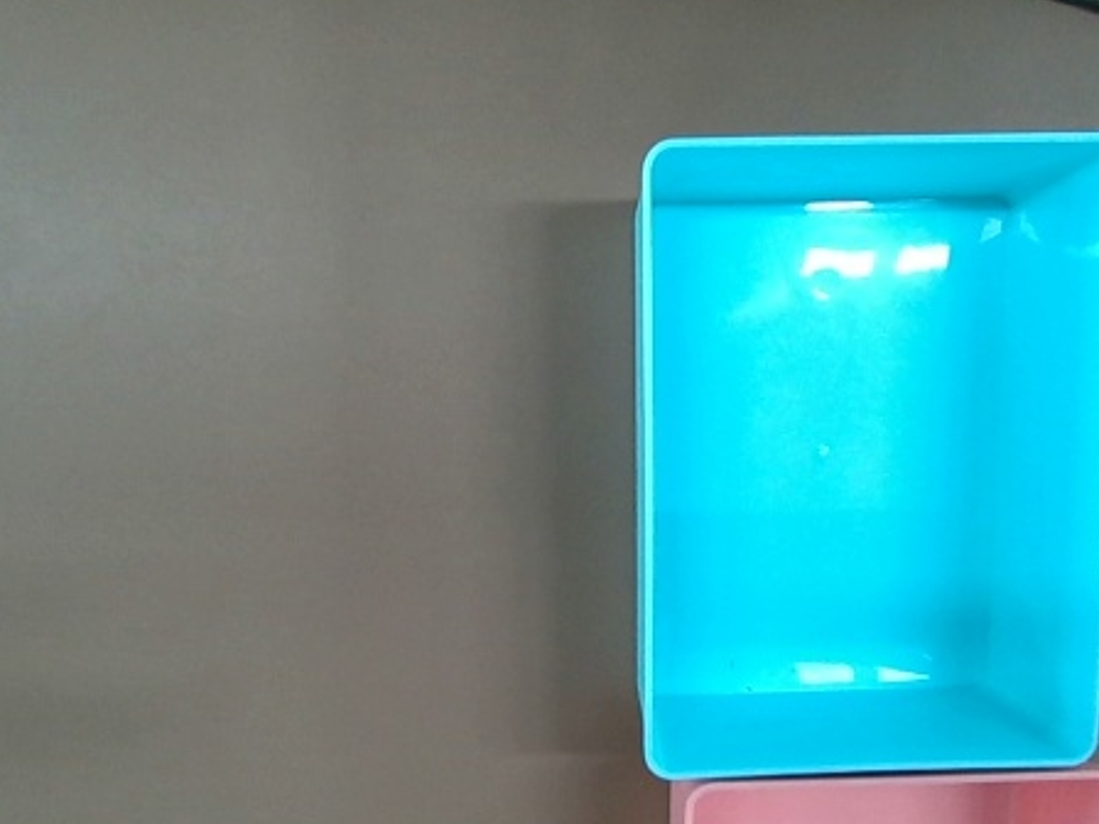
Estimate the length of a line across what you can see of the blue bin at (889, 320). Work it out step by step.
Real size ~ 32.2 cm
Edge pixels: (888, 138), (888, 768)
Size in the image = 768 - 138 = 630 px
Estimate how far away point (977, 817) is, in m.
0.603
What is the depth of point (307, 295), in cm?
55.3
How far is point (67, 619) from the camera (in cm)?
57.7
